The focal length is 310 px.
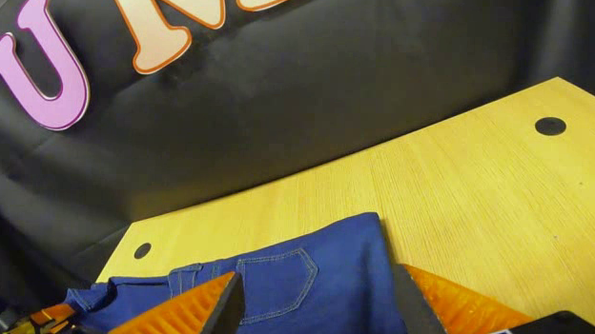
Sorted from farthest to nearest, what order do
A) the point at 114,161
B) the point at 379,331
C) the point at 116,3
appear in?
the point at 114,161
the point at 116,3
the point at 379,331

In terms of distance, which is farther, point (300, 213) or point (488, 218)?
point (300, 213)

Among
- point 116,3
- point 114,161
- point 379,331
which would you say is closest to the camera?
point 379,331

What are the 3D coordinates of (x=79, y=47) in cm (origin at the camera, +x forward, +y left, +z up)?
(47.8, 46.8, 27.3)

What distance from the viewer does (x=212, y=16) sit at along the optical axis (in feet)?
1.532

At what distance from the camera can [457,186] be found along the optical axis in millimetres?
439

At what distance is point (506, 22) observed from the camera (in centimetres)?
44.8

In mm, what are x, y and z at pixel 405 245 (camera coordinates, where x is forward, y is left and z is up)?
(400, -150, -129)

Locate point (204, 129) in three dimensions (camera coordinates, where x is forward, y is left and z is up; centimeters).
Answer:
(61.2, 19.4, 8.5)

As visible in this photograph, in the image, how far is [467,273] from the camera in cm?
31.2

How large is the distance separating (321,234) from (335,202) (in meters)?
0.118

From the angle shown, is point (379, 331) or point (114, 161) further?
point (114, 161)

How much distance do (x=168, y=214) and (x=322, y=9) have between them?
68.4 cm

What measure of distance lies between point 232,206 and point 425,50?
1.826 feet

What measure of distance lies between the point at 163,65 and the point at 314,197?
0.415 meters

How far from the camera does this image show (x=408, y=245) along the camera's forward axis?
0.399 m

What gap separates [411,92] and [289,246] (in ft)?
1.306

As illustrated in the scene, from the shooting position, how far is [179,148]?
2.101 ft

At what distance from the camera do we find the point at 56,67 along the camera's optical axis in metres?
0.493

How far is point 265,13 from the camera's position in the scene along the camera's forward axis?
466 millimetres

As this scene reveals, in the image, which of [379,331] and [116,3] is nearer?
[379,331]

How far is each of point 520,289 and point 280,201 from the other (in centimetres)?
47.7

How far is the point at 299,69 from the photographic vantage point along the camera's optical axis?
532 millimetres
